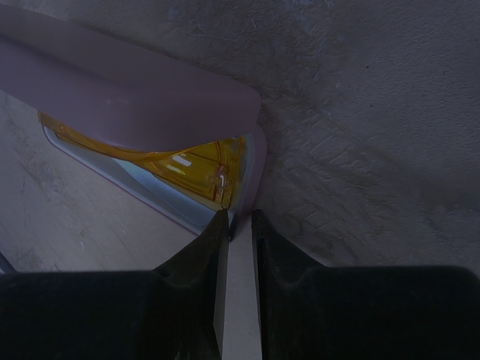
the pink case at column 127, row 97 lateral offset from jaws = 0.027 m to the left
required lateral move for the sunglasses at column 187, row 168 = left
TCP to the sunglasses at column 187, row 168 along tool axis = 0.024 m
